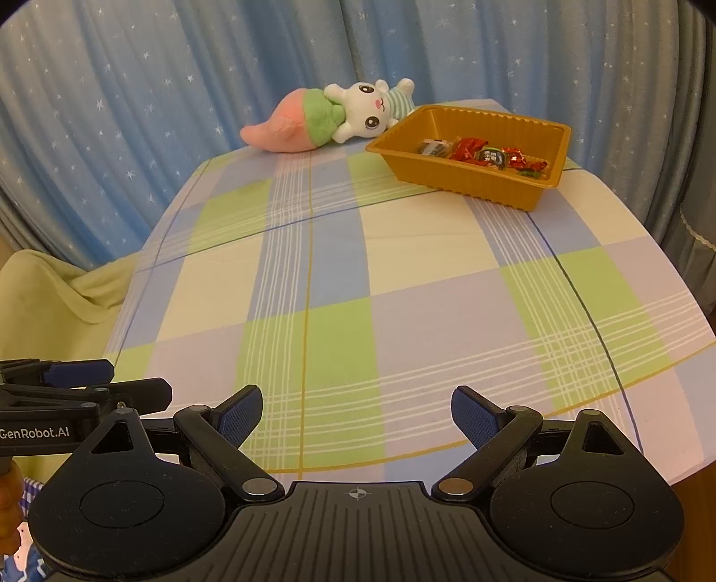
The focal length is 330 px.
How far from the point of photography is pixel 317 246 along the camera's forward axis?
438 mm

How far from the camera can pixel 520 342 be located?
0.28 m

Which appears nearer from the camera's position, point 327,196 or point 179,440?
point 179,440

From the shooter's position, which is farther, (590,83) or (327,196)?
(590,83)

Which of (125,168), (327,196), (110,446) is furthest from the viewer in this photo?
(125,168)

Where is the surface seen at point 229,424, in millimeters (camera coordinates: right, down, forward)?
(-41, 38, 100)

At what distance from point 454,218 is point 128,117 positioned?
94.7cm

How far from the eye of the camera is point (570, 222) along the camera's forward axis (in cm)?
36.4

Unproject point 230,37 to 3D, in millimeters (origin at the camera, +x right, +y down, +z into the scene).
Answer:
(-312, -680, 587)

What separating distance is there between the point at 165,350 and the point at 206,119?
701 mm

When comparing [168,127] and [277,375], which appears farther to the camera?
[168,127]

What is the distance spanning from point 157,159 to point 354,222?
787 millimetres

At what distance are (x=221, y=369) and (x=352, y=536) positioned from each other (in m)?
0.34

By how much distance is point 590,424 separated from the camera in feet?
0.23

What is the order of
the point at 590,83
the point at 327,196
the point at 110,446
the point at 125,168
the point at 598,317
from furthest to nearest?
the point at 125,168
the point at 590,83
the point at 327,196
the point at 598,317
the point at 110,446

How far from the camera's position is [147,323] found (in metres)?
0.43

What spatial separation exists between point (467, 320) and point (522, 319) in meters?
0.06

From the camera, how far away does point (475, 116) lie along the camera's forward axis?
481 millimetres

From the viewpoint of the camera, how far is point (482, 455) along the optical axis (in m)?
0.07

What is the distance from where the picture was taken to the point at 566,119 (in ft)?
2.43

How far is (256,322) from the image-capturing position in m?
0.38

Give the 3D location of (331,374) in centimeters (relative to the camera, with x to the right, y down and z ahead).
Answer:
(-2.3, 6.0, 31.3)

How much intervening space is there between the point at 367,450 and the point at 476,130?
20.85 inches
